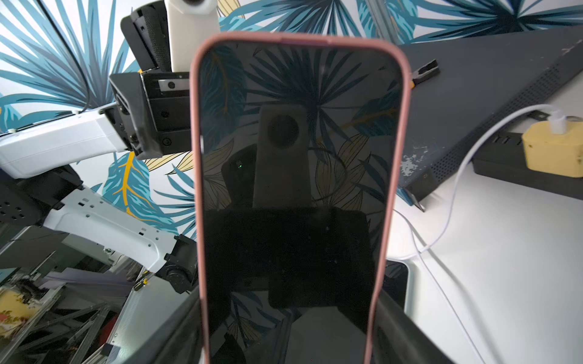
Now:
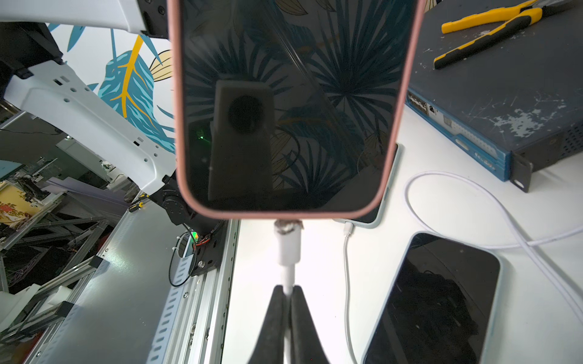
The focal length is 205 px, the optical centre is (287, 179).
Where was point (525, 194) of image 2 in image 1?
[423, 213]
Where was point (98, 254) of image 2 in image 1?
[108, 341]
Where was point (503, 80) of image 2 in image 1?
hidden
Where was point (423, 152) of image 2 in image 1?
hidden
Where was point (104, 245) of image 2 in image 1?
[113, 331]
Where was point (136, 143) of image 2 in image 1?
[140, 233]
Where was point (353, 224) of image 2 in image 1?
hidden
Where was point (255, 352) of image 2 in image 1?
moved
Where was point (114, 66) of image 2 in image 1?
[115, 167]
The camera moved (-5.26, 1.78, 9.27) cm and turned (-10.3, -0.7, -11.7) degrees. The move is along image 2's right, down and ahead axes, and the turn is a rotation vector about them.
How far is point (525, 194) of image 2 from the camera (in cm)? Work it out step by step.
In image 1: (423, 213)
Lens distortion: small
Corrected for the turn = (423, 213) rotated by (10.3, 0.7, 11.7) degrees = (417, 203)
Parallax in x = 417 - 525 = -108 px
Pixels from centre = 417 - 287 = 130 px
Depth = (focal length * move right - pixels from centre * move ahead) / parallax = (205 * (-5.26) - 130 * 9.27) / (-108) = (-1078.3 - 1205.1) / (-108) = -2283.4 / (-108) = 21.1 cm
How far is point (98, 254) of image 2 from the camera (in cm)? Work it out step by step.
In image 1: (108, 341)
Lens distortion: small, but non-square pixels can throw off triangulation
Estimated depth ~ 69.9 cm
